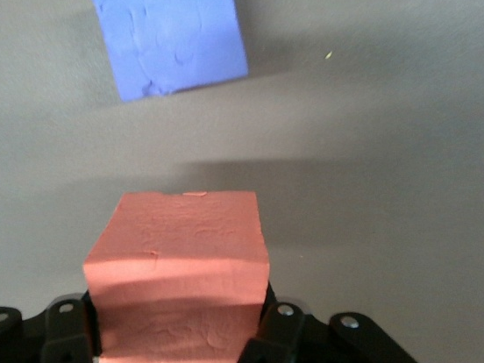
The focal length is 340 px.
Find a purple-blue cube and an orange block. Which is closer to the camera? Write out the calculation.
Purple-blue cube: pixel (164, 2), depth ≈ 14.8 cm
Orange block: pixel (175, 267), depth ≈ 11.5 cm
Depths: 11.5 < 14.8
Answer: orange block
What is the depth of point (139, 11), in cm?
14.9
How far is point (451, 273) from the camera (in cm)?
23.5
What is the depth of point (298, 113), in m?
0.214
